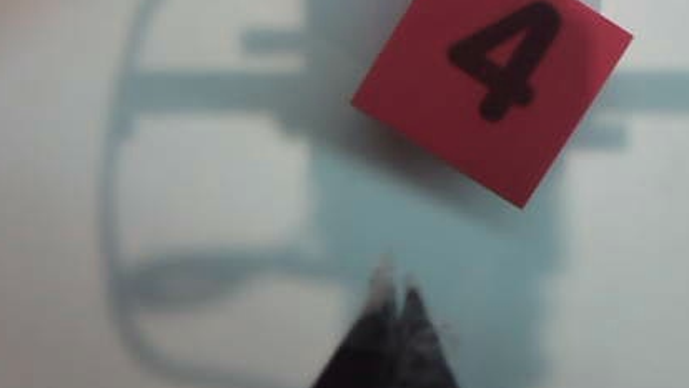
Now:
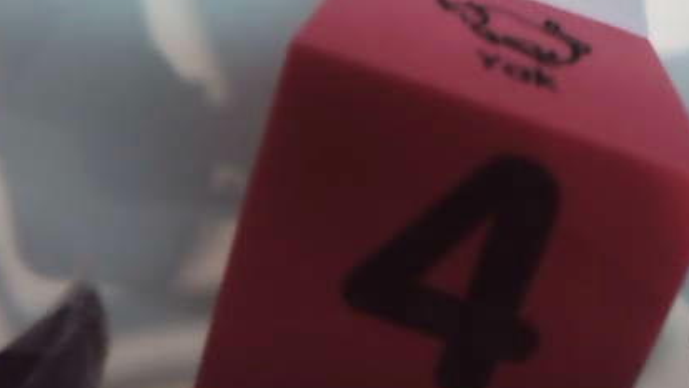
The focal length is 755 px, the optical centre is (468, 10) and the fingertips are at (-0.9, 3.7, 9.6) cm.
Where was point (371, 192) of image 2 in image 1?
[474, 5]
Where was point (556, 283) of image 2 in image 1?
[549, 69]
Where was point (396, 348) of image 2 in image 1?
[464, 89]
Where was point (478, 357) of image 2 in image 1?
[502, 100]
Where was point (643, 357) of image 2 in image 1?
[577, 120]
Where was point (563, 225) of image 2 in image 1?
[558, 40]
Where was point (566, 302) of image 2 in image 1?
[551, 79]
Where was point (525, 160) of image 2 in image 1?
[549, 5]
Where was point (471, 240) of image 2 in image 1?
[514, 39]
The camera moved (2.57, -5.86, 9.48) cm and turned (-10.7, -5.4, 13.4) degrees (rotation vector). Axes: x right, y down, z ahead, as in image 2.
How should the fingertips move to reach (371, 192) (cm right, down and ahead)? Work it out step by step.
Same point in image 1: (474, 5)
Lens distortion: small
With the camera's turn undone = (474, 5) rotated by (10.7, 5.4, -13.4) degrees = (528, -147)
Shift in y = -147 - 192 = -339 px
Pixels from centre = -147 - 10 = -157 px
Depth = (focal length · move down - pixels from centre · move ahead) / shift = (755 · (-5.86) - (-157) · 9.48) / (-339) = (-4424.3 - (-1488.36)) / (-339) = -2935.94 / (-339) = 8.7 cm
Right of the camera = (x - centre x) · depth / focal length = (371 - 468) · 8.7 / 755 = -1.1 cm
Down from the camera = (y - centre y) · depth / focal length = (192 - 10) · 8.7 / 755 = 2.1 cm
Offset = (right, down, depth) - fingertips = (-1.1, 2.1, 8.7) - (-0.9, 3.7, 9.6) = (-0.2, -1.6, -0.9) cm
Between the fingers? no
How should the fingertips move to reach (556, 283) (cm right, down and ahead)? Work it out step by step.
Same point in image 1: (549, 69)
Lens distortion: small
With the camera's turn undone = (549, 69) rotated by (10.7, 5.4, -13.4) degrees = (617, -101)
Shift in y = -101 - 283 = -384 px
Pixels from centre = -101 - 10 = -111 px
Depth = (focal length · move down - pixels from centre · move ahead) / shift = (755 · (-5.86) - (-111) · 9.48) / (-384) = (-4424.3 - (-1052.28)) / (-384) = -3372.02 / (-384) = 8.8 cm
Right of the camera = (x - centre x) · depth / focal length = (556 - 468) · 8.8 / 755 = 1.0 cm
Down from the camera = (y - centre y) · depth / focal length = (283 - 10) · 8.8 / 755 = 3.2 cm
Offset = (right, down, depth) - fingertips = (1.0, 3.2, 8.8) - (-0.9, 3.7, 9.6) = (1.9, -0.5, -0.8) cm
Between the fingers? yes
